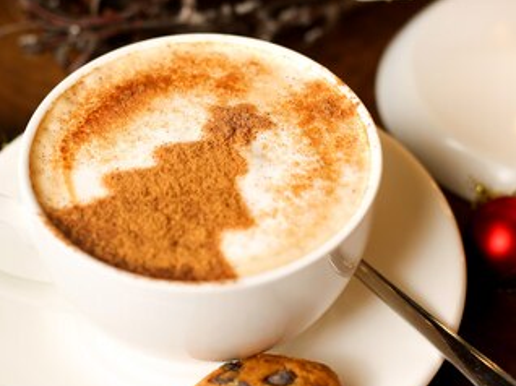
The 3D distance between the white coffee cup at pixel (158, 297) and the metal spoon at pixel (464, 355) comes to 9.3 cm.
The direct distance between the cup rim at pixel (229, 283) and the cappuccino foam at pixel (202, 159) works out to 5.1 cm.
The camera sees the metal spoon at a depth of 44.9 cm.
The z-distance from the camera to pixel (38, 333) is 47.4 cm.
